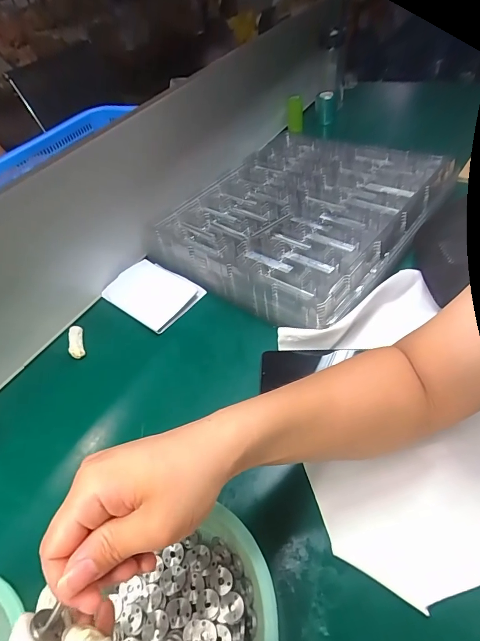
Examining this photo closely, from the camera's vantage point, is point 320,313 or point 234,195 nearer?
point 320,313

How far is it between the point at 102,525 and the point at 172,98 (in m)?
0.65

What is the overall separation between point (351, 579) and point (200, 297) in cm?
41.4

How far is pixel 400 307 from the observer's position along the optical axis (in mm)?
516

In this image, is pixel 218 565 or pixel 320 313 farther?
pixel 320 313

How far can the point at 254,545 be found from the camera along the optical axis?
306mm

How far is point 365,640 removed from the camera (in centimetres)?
30.1

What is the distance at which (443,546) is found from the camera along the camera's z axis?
1.078 ft

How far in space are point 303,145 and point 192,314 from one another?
0.48 meters

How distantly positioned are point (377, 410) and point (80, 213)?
0.51 m

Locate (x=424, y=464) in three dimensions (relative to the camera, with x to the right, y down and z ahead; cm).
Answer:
(19.0, 14.9, 37.9)

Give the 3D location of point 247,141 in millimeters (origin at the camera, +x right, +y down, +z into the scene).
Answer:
(19, -442, 907)

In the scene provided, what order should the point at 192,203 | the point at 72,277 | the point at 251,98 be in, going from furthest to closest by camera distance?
the point at 251,98 → the point at 192,203 → the point at 72,277

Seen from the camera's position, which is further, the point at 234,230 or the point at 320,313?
the point at 234,230

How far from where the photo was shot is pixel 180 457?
0.748 feet

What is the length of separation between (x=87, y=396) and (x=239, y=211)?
40.7cm

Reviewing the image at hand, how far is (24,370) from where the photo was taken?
0.55 m

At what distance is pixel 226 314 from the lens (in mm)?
558

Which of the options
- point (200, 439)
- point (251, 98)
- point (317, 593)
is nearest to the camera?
point (200, 439)

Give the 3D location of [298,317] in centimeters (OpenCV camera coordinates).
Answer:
(7.8, -0.3, 48.9)

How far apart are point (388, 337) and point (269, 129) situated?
71.0cm

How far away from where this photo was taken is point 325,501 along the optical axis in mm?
366

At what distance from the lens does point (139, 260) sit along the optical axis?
68.6cm
